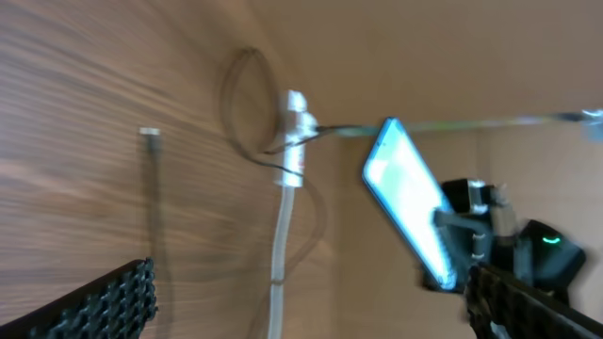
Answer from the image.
In this image, the phone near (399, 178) sits on the gripper's right.
Projected onto the approach axis, the distance from the fingertips to the phone comes to one hundred forty-four millimetres.
